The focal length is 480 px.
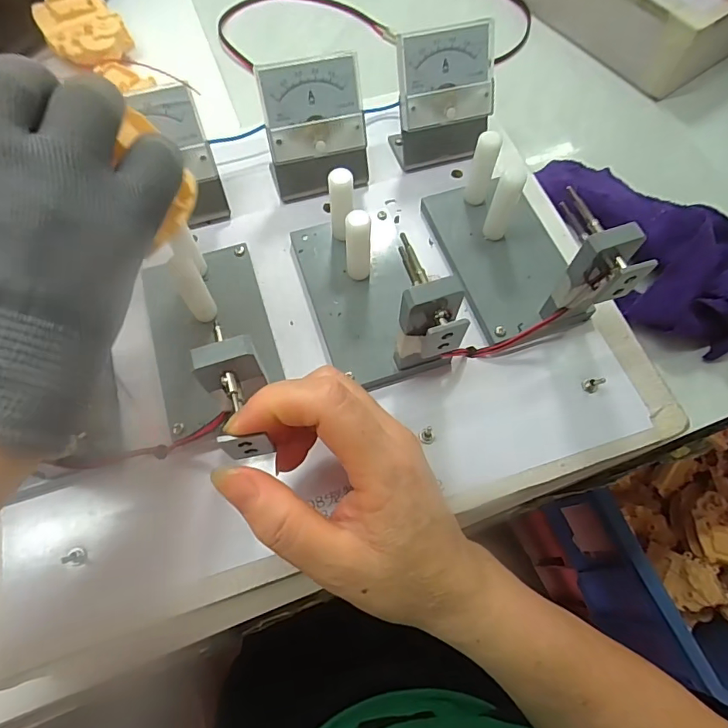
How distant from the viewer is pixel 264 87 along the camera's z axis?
296 millimetres

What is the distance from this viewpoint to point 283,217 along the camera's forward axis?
33.7cm

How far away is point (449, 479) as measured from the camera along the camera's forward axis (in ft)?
0.88

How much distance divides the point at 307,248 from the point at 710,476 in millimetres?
726

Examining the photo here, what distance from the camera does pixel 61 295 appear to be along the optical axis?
0.16 m

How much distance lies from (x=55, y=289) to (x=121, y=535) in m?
0.15

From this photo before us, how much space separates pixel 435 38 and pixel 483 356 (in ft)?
0.67

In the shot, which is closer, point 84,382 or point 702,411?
point 84,382

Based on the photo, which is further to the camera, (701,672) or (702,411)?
(701,672)

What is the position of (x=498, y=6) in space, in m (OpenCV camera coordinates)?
(0.150, -0.400, 0.538)

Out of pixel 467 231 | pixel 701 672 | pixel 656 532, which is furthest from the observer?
pixel 656 532

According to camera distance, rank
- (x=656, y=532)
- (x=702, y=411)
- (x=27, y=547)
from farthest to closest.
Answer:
1. (x=656, y=532)
2. (x=702, y=411)
3. (x=27, y=547)

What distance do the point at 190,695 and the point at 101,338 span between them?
0.51 meters

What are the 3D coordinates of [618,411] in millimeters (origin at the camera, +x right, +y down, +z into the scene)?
(150, 28, 283)

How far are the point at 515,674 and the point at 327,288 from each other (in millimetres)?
230

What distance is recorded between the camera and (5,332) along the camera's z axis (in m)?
0.15

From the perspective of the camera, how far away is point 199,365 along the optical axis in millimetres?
204

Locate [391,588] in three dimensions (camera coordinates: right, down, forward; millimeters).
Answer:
(11, 92, 196)

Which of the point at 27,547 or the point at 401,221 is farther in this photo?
the point at 401,221

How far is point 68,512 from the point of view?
10.08 inches

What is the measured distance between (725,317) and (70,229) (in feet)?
1.31

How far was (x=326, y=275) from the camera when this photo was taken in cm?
31.0

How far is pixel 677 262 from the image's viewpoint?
1.142 ft
